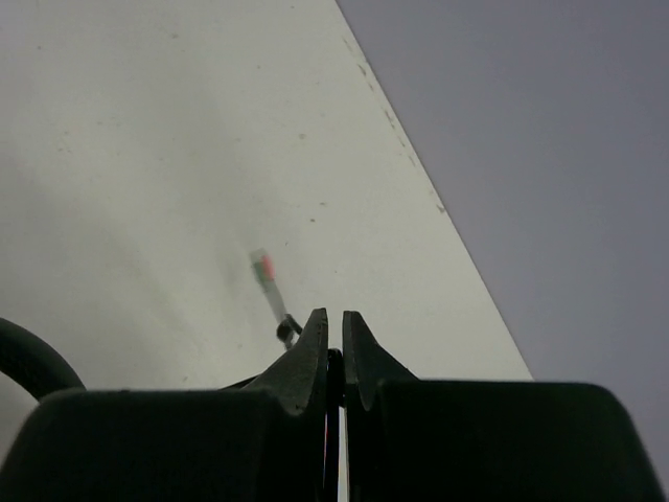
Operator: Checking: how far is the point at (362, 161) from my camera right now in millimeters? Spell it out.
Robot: Five hundred sixty millimetres
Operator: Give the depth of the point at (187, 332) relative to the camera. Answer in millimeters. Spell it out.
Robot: Four hundred twenty-four millimetres
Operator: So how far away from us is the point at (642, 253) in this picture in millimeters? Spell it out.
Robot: Four hundred forty-nine millimetres
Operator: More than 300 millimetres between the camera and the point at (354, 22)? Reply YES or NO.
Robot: YES
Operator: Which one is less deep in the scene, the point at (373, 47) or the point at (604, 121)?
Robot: The point at (604, 121)
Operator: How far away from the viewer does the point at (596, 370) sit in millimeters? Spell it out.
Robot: Five hundred seventy-four millimetres
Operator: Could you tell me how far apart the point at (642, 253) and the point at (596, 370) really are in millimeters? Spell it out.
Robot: Two hundred nine millimetres
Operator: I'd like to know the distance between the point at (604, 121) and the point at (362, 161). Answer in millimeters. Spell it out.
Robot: Two hundred eighty millimetres
